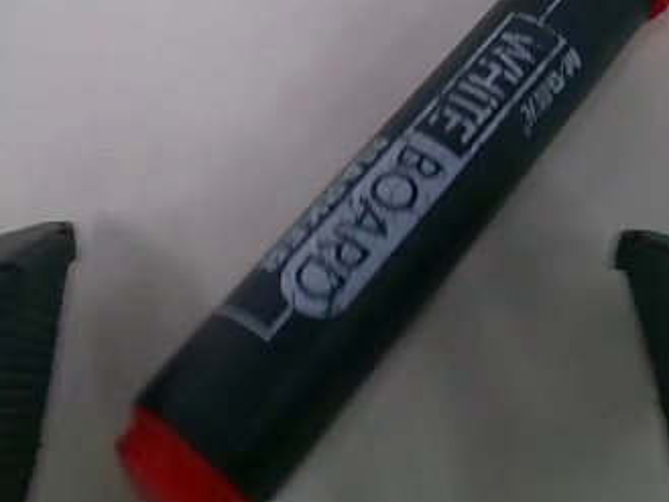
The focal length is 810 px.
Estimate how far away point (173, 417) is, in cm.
8.5
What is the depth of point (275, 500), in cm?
9.4
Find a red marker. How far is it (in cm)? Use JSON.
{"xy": [228, 419], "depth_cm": 8.4}
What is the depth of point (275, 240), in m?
0.099
